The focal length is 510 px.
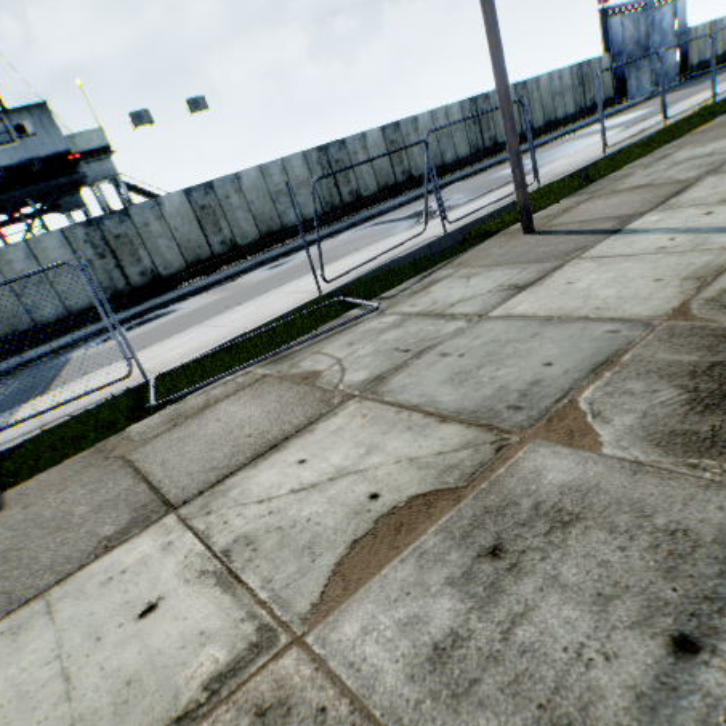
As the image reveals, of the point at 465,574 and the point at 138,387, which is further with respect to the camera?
the point at 138,387

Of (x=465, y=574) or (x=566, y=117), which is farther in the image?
(x=566, y=117)

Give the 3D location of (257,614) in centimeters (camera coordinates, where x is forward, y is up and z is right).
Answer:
(274, -141, -59)

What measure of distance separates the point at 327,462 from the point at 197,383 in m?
3.95

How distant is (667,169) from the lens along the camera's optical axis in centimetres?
1077

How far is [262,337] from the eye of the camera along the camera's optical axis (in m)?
9.10

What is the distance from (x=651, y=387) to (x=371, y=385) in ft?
8.54

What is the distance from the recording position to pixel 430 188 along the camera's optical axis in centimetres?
2646

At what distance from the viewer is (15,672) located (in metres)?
2.95

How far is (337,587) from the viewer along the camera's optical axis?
2.74 metres

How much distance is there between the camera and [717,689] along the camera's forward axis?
5.45 feet

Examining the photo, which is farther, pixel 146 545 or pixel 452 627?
pixel 146 545

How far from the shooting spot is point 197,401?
22.1 feet

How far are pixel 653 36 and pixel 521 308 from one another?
47.3m

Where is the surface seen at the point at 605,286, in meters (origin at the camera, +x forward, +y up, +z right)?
(5.73, 0.82, 2.68)

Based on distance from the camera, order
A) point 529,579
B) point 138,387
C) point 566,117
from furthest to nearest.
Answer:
point 566,117 → point 138,387 → point 529,579

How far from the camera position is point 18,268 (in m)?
18.9

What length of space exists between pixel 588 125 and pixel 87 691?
37.4 meters

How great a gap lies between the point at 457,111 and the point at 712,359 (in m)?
30.4

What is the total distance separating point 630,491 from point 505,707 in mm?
1393

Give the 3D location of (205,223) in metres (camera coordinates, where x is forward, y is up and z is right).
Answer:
(22.68, 5.78, -6.65)

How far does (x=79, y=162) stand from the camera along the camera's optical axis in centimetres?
2438

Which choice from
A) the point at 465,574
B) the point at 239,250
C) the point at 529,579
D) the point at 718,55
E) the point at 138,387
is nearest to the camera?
the point at 529,579
